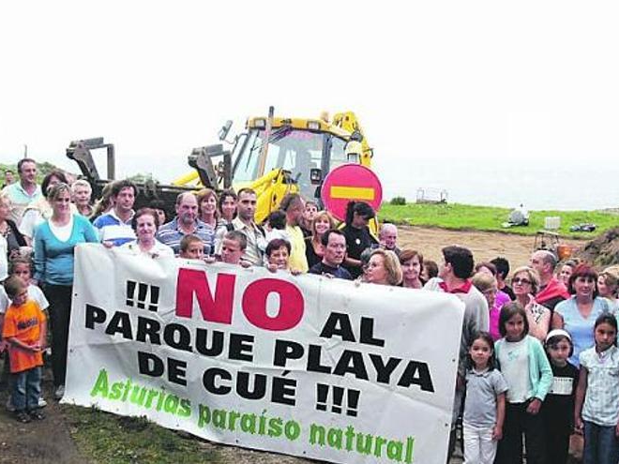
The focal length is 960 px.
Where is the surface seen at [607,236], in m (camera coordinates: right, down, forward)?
(6.42, 0.10, 20.56)

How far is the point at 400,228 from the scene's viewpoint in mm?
30041

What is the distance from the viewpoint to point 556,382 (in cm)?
701

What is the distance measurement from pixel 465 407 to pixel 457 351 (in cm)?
40

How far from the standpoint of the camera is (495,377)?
6.76m

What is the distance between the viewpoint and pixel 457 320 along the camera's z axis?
6.93 m

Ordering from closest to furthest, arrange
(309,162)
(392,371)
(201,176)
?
(392,371)
(201,176)
(309,162)

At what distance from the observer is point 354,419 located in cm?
730

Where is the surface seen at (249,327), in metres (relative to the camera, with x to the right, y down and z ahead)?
(-0.49, 0.77, 7.68)

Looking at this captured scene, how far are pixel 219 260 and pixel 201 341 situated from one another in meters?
0.69

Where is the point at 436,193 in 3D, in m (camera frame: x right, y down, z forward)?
(6.33, -1.92, 47.58)

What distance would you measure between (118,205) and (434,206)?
3097 centimetres

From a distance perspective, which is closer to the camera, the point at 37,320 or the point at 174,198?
the point at 37,320

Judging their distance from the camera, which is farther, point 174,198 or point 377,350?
point 174,198

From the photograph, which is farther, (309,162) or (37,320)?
(309,162)

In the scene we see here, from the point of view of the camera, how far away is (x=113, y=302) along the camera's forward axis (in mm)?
8193

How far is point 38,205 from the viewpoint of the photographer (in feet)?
29.7

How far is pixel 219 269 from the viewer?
7.80 meters

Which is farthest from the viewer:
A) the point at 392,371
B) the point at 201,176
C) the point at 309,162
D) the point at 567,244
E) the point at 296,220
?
the point at 567,244

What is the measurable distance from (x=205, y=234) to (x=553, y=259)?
3.16 meters

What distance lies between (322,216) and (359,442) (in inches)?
98.7

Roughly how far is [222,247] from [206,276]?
0.28 meters

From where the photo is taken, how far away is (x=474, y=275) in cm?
774
